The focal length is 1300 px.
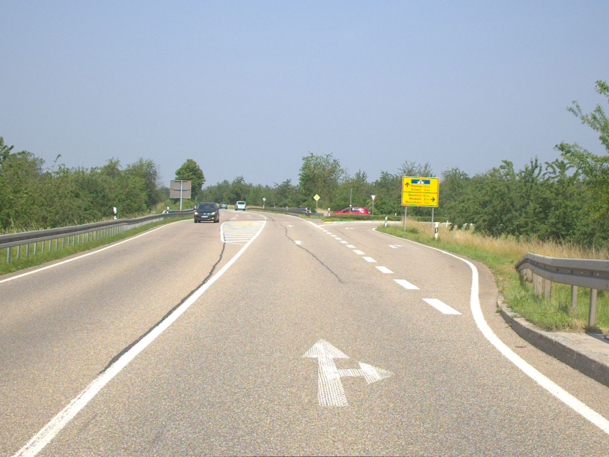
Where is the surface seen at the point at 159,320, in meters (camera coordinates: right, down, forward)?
(-1.77, 1.11, 15.88)

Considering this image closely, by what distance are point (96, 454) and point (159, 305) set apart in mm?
10449

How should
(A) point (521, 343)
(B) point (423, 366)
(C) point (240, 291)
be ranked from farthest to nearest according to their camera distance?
1. (C) point (240, 291)
2. (A) point (521, 343)
3. (B) point (423, 366)

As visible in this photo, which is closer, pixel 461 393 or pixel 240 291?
pixel 461 393

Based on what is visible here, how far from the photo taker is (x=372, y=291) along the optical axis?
2183cm

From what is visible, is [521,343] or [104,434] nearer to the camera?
[104,434]

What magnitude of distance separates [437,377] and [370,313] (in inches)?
252

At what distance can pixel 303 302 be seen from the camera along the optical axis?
19176 millimetres

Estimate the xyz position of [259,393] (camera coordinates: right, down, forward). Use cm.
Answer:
(-35, 127, 1004)

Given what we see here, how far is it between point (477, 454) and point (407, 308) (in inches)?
419

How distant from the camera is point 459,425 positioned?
8908mm

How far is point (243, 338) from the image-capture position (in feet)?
46.3

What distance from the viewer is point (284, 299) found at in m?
19.4

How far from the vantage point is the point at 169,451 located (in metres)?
7.85

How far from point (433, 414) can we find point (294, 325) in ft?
21.4

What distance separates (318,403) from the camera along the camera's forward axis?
32.0 feet

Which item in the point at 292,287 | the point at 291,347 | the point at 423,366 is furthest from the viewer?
the point at 292,287

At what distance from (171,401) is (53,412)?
3.12ft

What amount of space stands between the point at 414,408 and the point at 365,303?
32.2 feet

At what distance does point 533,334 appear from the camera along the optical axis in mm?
15144

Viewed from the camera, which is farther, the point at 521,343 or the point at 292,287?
the point at 292,287

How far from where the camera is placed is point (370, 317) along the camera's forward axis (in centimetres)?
1700

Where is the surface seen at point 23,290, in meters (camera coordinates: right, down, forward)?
(-4.59, 0.99, 21.27)
